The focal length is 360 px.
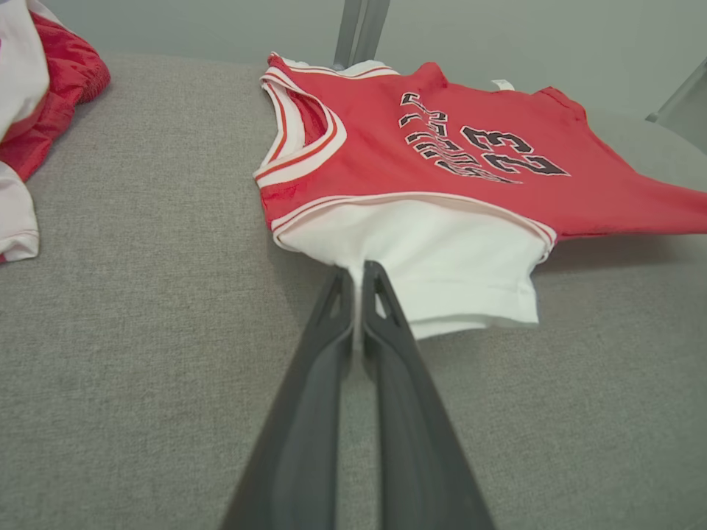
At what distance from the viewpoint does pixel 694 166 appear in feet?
1.717

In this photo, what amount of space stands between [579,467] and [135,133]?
0.376m

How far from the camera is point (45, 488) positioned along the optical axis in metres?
0.145

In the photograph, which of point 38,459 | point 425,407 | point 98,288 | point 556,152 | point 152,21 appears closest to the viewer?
point 425,407

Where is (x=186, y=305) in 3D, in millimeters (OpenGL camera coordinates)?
(-93, -22, -200)

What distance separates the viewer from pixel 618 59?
851 mm

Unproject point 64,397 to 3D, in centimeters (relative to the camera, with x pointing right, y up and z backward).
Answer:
(-13.5, -6.2, -16.3)

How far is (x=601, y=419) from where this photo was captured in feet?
0.765

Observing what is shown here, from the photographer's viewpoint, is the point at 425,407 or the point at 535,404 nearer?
the point at 425,407

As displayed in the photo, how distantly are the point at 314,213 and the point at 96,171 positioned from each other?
0.542 feet

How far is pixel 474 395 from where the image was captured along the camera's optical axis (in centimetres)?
21.7

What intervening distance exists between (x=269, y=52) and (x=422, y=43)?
0.998 ft

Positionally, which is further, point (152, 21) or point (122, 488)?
point (152, 21)

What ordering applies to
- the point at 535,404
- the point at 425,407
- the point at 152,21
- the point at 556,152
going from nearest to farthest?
the point at 425,407 → the point at 535,404 → the point at 556,152 → the point at 152,21

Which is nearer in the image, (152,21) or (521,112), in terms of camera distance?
(521,112)

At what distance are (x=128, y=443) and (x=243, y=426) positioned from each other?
5.1 centimetres

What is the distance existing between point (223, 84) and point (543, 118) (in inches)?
15.04

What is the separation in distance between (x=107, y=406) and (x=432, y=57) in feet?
2.651

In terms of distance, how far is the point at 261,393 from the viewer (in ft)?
0.611

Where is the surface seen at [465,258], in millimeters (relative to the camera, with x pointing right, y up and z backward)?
(52, 3, -169)

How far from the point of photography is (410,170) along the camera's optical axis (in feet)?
0.932

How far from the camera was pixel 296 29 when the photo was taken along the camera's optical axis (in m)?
0.641

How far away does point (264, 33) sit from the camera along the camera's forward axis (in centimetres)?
63.0
